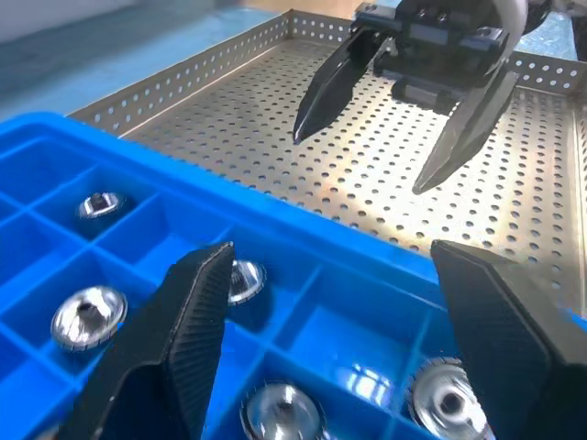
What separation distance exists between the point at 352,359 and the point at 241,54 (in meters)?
0.427

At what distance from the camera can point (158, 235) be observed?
230mm

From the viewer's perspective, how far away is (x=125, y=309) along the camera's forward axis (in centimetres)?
17.8

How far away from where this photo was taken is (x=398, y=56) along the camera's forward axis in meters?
0.185

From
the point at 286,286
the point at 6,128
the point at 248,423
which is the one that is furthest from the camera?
the point at 6,128

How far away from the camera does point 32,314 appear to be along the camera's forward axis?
0.174 metres

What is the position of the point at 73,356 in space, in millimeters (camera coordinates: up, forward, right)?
(-62, 165, -101)

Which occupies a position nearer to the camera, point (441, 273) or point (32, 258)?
point (441, 273)

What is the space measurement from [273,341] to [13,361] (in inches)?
4.96

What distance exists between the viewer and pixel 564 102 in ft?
1.382

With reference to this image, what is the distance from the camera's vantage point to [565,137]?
0.361 metres

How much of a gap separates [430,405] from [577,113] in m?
0.407

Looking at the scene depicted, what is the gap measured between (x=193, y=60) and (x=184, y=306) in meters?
0.400

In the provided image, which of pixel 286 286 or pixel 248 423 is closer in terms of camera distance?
pixel 248 423

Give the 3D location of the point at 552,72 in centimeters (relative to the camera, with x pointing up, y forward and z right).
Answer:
(18.4, 43.2, 31.8)

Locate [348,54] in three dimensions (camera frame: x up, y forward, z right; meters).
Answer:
(0.085, 0.180, 0.029)

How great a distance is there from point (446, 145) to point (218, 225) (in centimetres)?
12.6

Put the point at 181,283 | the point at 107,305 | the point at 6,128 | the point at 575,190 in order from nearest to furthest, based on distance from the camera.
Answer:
the point at 181,283 < the point at 107,305 < the point at 6,128 < the point at 575,190

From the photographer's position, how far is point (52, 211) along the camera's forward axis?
22.4 centimetres

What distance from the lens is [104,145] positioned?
0.230 meters

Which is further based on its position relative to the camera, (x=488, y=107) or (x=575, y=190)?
(x=575, y=190)

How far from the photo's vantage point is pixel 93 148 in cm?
23.4

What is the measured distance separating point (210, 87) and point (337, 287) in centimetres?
34.0
